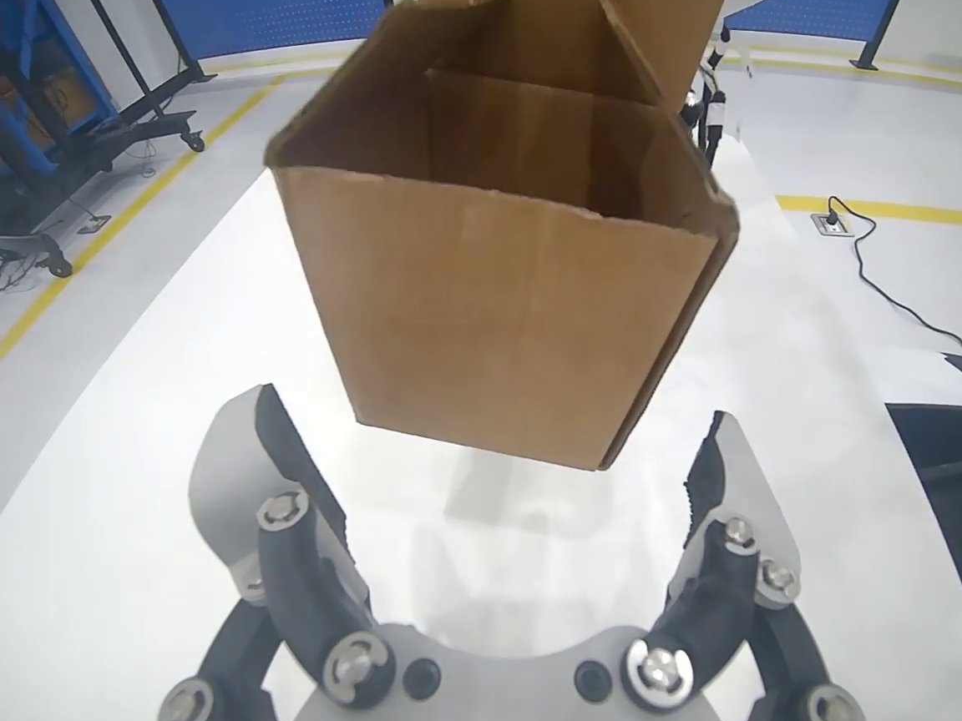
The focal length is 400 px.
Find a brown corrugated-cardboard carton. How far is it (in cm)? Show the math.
Pixel: (513, 230)
Edges: (284, 207), (734, 210)
Span in pixels = √((734 − 284)² + (210 − 207)²) = 450 px
Physical span ≈ 8.3 cm
Distance from the camera = focal length × physical span / span in pixels = 400 × 8.3 / 450 = 7.4 cm
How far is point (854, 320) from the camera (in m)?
1.10
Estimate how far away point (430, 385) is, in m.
0.11
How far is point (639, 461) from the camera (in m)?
0.25
